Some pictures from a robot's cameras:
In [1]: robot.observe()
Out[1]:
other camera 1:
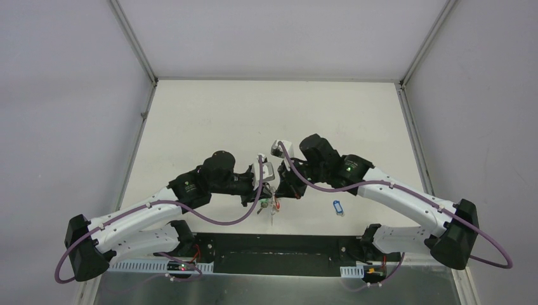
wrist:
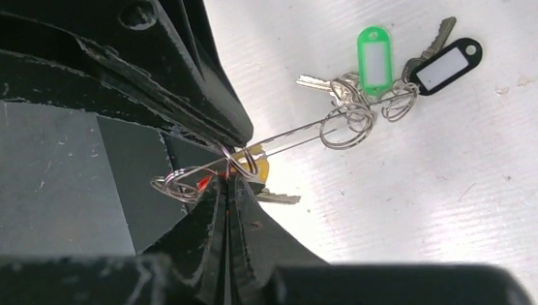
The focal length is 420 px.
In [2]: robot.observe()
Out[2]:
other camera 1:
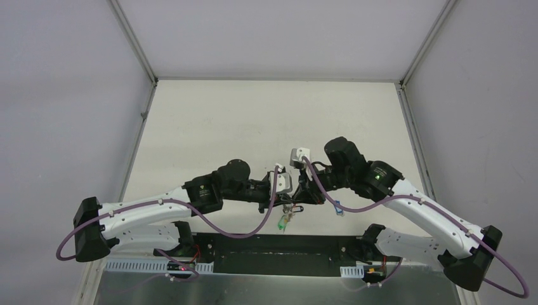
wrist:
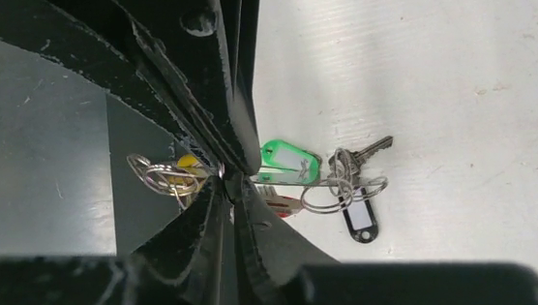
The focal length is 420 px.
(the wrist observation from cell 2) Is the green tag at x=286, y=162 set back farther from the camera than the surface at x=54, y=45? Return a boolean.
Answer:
True
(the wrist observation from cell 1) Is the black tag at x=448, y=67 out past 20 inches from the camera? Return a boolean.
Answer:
False
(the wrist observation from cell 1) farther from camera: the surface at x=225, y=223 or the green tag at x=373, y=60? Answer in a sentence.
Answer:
Checking the surface at x=225, y=223 against the green tag at x=373, y=60, the farther from the camera turns out to be the green tag at x=373, y=60.
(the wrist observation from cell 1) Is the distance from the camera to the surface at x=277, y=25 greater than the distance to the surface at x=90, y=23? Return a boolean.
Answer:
True
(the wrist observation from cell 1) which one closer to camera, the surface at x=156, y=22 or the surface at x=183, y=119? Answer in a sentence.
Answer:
Looking at the surface at x=156, y=22 and the surface at x=183, y=119, what sits nearer the lens is the surface at x=156, y=22.
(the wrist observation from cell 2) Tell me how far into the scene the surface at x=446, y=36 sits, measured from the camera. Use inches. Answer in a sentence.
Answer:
Along the camera's viewing axis, the surface at x=446, y=36 is 13 inches out.
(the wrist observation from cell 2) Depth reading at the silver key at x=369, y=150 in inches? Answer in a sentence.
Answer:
Seen from the camera, the silver key at x=369, y=150 lies at a depth of 13 inches.
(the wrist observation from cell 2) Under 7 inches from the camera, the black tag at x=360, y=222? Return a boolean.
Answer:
False
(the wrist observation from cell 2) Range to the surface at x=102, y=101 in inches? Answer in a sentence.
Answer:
The surface at x=102, y=101 lies at roughly 15 inches from the camera.
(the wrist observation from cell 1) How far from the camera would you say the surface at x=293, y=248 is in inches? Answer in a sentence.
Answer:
Looking through the camera, the surface at x=293, y=248 is about 3 inches away.
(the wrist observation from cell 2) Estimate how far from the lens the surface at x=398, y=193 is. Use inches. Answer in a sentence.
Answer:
Relative to the camera, the surface at x=398, y=193 sits at a depth of 13 inches.
